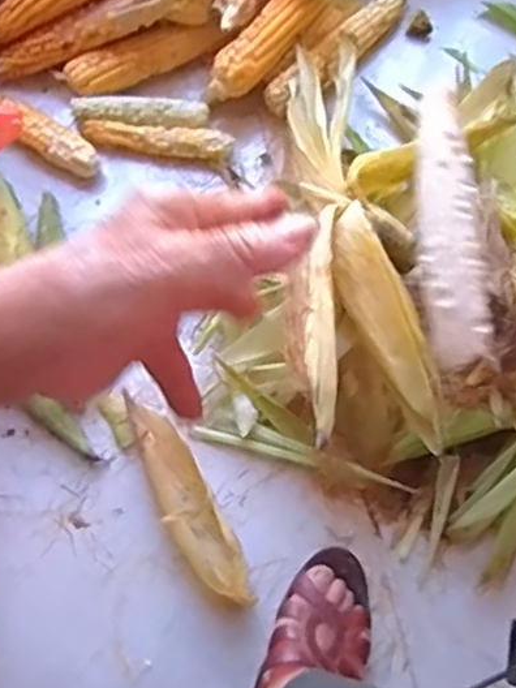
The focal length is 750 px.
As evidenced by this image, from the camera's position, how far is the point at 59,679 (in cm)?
66.6

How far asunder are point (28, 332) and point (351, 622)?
50.0 centimetres

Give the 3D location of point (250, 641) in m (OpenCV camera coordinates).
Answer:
(-0.007, 0.272, 0.669)

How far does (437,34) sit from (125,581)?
0.69 m

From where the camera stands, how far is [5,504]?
2.350 feet

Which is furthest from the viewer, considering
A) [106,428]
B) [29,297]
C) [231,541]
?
[106,428]

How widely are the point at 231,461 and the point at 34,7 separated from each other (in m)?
0.51

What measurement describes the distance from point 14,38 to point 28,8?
38mm

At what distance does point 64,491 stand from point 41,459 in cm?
4.1

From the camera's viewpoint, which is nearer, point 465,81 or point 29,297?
point 29,297

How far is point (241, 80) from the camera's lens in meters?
0.79

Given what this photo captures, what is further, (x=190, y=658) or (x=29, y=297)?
(x=190, y=658)

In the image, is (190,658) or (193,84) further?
(193,84)

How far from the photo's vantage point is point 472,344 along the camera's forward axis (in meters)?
0.50

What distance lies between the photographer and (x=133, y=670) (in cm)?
66.6

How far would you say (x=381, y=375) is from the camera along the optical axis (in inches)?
27.28

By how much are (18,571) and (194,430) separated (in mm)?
211

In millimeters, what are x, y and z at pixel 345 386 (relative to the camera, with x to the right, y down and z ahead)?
(82, 41, 700)

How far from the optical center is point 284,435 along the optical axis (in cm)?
71.9

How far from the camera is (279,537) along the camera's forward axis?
70.0cm

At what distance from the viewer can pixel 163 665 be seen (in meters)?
0.67

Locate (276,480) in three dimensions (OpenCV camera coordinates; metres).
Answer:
(0.018, 0.132, 0.716)

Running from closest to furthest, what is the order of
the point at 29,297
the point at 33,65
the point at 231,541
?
the point at 29,297 < the point at 231,541 < the point at 33,65
